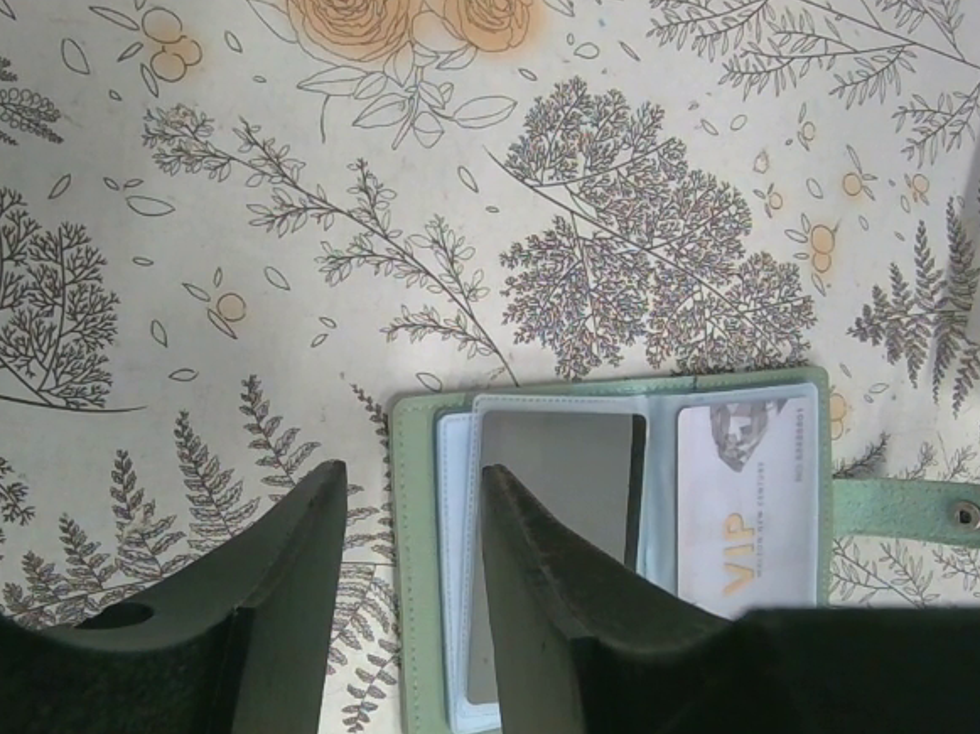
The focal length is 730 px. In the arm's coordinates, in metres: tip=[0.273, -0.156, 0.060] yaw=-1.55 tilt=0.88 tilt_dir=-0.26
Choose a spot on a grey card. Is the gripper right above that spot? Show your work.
Grey card: pixel (572, 451)
Going straight down, the gripper lands at: (352, 446)
Gap right in the picture ~ 0.064 m
Gap up in the picture ~ -0.002 m
Picture right, in the arm's axes = (cos(yaw), sin(yaw)) = (cos(-1.55), sin(-1.55)) = (0.021, -1.000)
Picture up, in the arm's axes = (-sin(yaw), cos(yaw)) = (1.000, 0.021)
Move = gap right * picture right + gap up * picture up = 0.064 * (0.021, -1.000) + (-0.002) * (1.000, 0.021) = (-0.001, -0.064) m
New position = tip + move = (0.273, -0.156) + (-0.001, -0.064) = (0.272, -0.220) m
Distance to move = sqrt((-0.001)**2 + (-0.064)**2) = 0.064 m
Lined up (within 0.02 m)? 0.064 >= 0.02, so no
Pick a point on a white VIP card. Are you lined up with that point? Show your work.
White VIP card: pixel (746, 473)
Going straight down, the gripper lands at: (352, 446)
Gap right in the picture ~ 0.127 m
Gap up in the picture ~ -0.012 m
Picture right, in the arm's axes = (cos(yaw), sin(yaw)) = (cos(-1.55), sin(-1.55)) = (0.021, -1.000)
Picture up, in the arm's axes = (-sin(yaw), cos(yaw)) = (1.000, 0.021)
Move = gap right * picture right + gap up * picture up = 0.127 * (0.021, -1.000) + (-0.012) * (1.000, 0.021) = (-0.009, -0.127) m
New position = tip + move = (0.273, -0.156) + (-0.009, -0.127) = (0.264, -0.283) m
Distance to move = sqrt((-0.009)**2 + (-0.127)**2) = 0.127 m
Lined up (within 0.02 m)? 0.127 >= 0.02, so no
